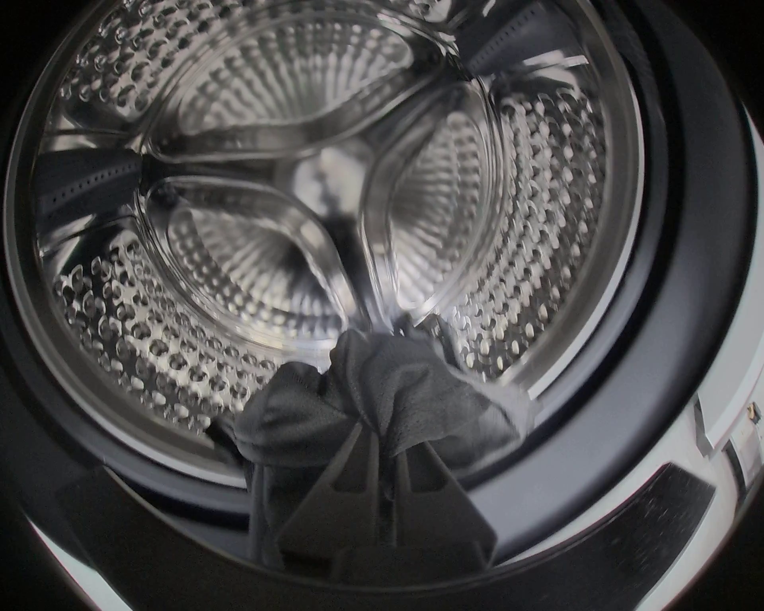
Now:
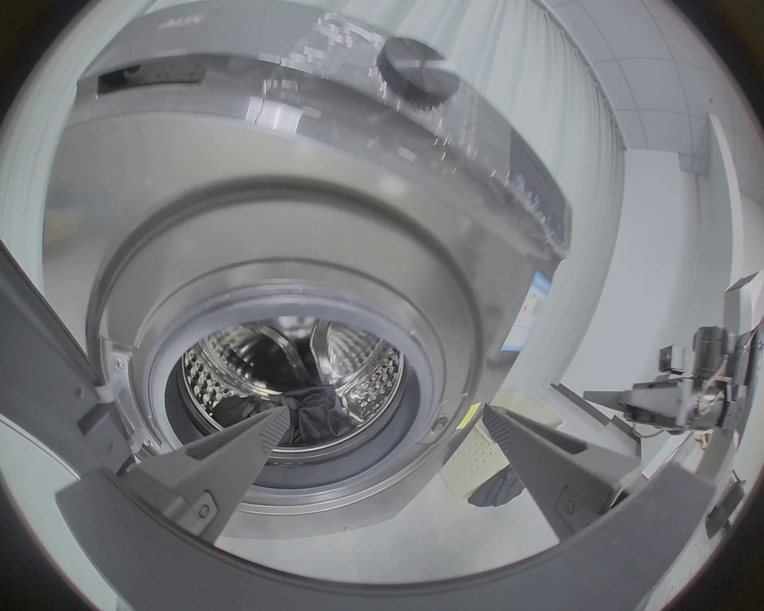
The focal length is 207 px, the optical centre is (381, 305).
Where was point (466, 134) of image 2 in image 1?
out of view
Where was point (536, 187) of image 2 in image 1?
out of view
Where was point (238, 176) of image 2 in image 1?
out of view
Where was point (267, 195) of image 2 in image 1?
out of view
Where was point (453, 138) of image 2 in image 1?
out of view
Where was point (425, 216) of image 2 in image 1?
out of view
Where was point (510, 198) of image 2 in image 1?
out of view
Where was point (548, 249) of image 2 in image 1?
out of view
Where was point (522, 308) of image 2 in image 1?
out of view
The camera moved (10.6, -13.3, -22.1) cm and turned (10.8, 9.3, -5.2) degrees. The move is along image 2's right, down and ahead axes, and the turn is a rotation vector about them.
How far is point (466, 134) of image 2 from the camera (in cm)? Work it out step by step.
Match in image 1: out of view, so can't triangulate
Estimated depth ≈ 13.1 cm
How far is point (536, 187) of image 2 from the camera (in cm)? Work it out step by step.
Match in image 1: out of view, so can't triangulate
Estimated depth ≈ 18.3 cm
